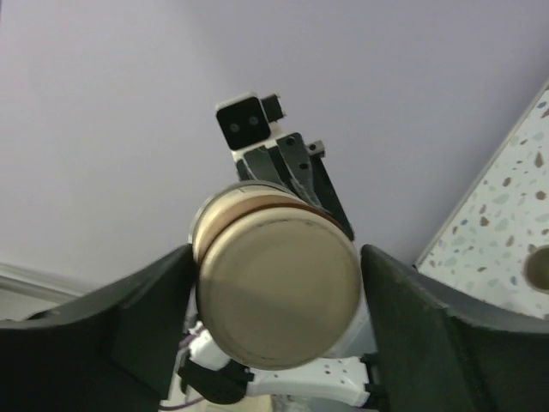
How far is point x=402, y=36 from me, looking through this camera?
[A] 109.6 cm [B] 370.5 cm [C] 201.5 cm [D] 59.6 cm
[D] 59.6 cm
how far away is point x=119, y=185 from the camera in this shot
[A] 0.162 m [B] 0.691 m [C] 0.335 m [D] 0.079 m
[B] 0.691 m
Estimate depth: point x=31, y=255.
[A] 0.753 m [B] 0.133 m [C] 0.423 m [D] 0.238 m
[A] 0.753 m
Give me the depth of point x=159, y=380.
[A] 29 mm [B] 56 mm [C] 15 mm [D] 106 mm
[D] 106 mm
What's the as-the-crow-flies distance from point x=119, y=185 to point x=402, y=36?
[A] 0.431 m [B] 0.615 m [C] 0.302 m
[B] 0.615 m
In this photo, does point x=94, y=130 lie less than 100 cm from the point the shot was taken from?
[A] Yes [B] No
[A] Yes
